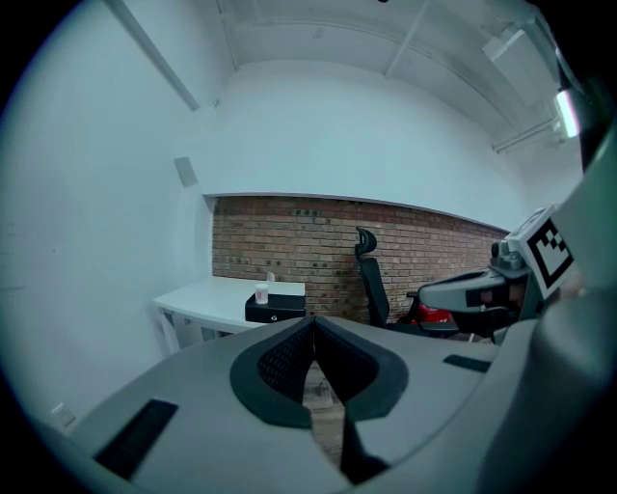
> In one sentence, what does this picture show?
It shows a wide-angle view past a gripper's dark jaws into a room with a white table, a black box, a black office chair and a brick wall.
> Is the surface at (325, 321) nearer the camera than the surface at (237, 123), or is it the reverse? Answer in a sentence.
Between the surface at (325, 321) and the surface at (237, 123), the lens is nearest to the surface at (325, 321).
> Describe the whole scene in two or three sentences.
A fisheye view shows a room with pale walls, a high white ceiling and a band of exposed brick along the far wall. A white table holds a black box with a small white cup-like object on it, and a black office chair with a headrest stands nearby. The gripper's dark jaws fill the lower middle of the view, and a black-and-white square marker is visible on a device at the right.
